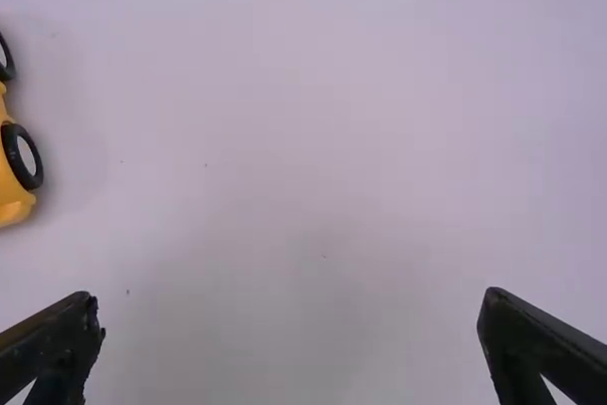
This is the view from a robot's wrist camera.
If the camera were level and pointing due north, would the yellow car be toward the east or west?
West.

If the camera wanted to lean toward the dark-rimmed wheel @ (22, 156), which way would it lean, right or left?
Left.

